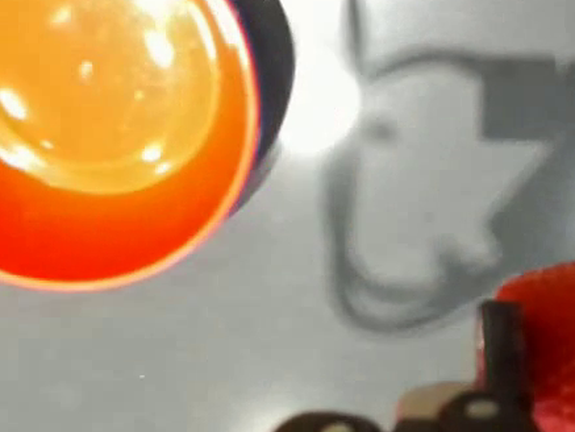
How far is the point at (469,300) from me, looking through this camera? 39.2 cm
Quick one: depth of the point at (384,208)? 38.6 cm
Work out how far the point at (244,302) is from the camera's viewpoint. 40.9 cm
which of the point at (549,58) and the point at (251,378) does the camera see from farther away The point at (251,378)
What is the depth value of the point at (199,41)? 37.0 cm
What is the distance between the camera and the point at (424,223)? 38.5 cm
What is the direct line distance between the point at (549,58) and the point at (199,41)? 12.9 cm
